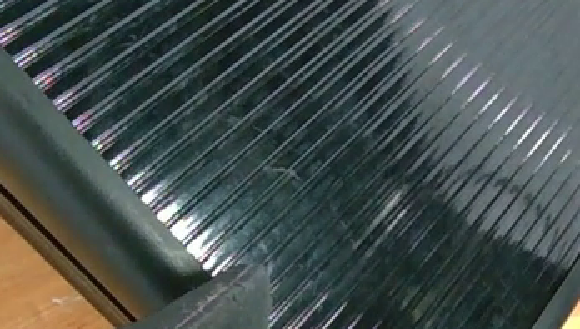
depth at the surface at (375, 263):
6.8 in.
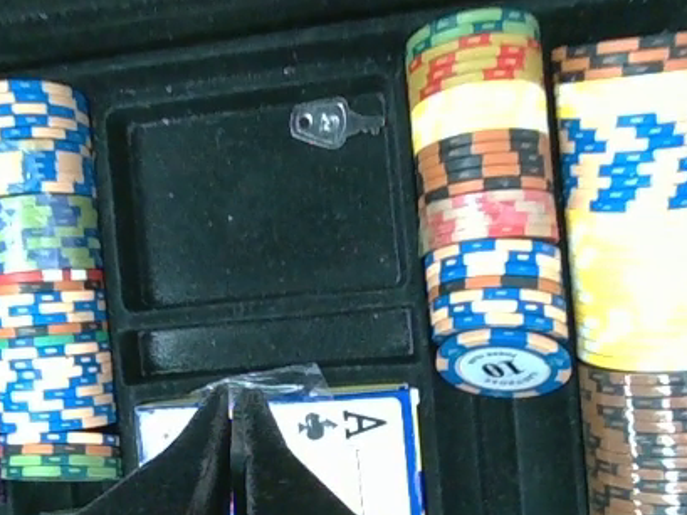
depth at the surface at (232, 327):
9.8 in.
